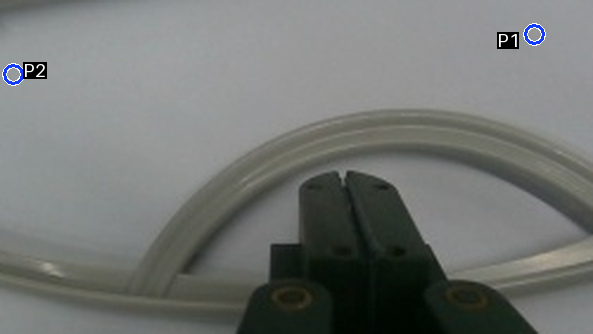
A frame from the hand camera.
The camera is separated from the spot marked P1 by 0.133 m.
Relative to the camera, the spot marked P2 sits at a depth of 0.149 m.
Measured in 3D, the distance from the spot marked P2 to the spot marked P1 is 0.144 m.
